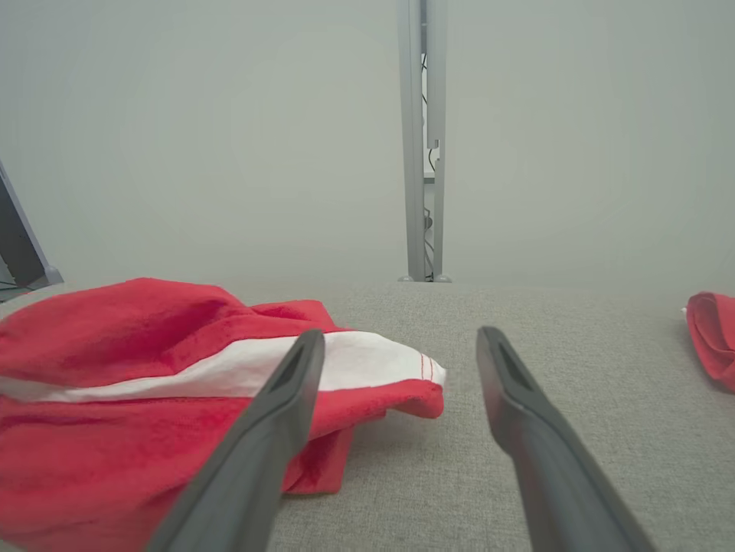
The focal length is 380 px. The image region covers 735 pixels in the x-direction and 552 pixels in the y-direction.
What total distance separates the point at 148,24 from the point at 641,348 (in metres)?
0.916

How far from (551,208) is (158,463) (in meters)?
0.684

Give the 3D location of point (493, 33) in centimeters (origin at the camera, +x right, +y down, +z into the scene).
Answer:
(19.7, -37.8, 60.0)

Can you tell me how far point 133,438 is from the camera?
20.1cm

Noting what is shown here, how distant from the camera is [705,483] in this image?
0.178 metres

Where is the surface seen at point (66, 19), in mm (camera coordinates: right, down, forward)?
(-567, -484, 760)

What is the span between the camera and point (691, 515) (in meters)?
0.165

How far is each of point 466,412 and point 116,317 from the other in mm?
223

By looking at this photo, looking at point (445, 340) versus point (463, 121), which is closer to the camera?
point (445, 340)

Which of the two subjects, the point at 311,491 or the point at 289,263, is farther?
the point at 289,263

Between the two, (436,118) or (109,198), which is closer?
(436,118)

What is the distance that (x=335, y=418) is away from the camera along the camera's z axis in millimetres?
186

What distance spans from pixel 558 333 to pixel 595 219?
434mm

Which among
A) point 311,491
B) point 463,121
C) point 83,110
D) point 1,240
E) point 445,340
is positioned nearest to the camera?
point 311,491

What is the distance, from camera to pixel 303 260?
84.0 cm

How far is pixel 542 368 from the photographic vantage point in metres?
0.276

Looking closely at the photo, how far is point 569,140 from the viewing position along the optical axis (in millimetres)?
621

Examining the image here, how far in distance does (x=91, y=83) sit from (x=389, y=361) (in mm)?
919

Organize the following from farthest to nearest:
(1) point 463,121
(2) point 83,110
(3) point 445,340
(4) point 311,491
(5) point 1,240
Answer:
(5) point 1,240 → (2) point 83,110 → (1) point 463,121 → (3) point 445,340 → (4) point 311,491

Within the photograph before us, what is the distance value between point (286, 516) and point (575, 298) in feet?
1.138

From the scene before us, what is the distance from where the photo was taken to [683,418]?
0.219 meters

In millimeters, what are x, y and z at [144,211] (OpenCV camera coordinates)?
(-500, -141, 892)

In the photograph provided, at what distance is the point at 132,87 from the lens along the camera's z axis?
0.784 m
